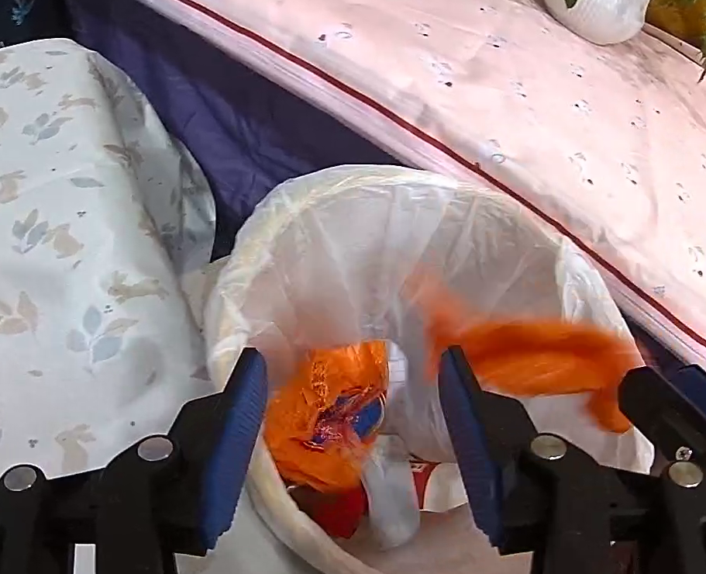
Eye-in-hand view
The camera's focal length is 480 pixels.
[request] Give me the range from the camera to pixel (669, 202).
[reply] 33.8 cm
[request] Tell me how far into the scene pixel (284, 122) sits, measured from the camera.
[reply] 53.9 cm
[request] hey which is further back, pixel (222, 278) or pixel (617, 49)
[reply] pixel (617, 49)
